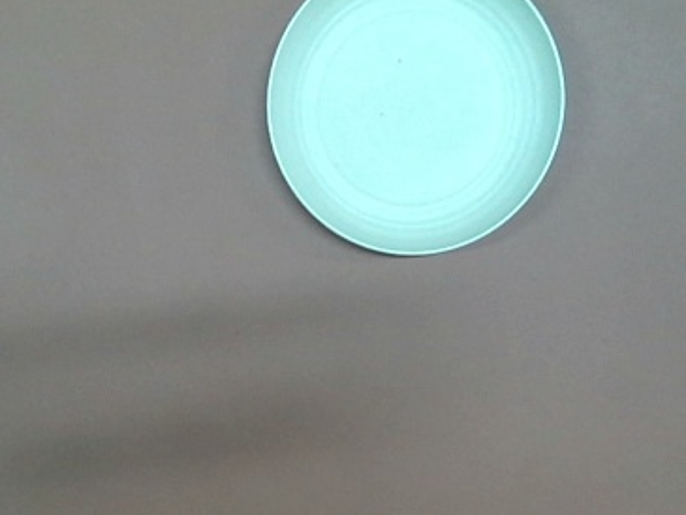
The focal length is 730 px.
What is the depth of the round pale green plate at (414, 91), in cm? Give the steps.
Real size ~ 22.4 cm
Edge pixels: (267, 101), (562, 101)
Size in pixels = 562 - 267 = 295 px
Distance = focal length * real size / size in pixels = 730 * 22.4 / 295 = 55.4 cm
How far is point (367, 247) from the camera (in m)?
0.574
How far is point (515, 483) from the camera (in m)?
0.621
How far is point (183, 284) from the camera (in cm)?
60.0
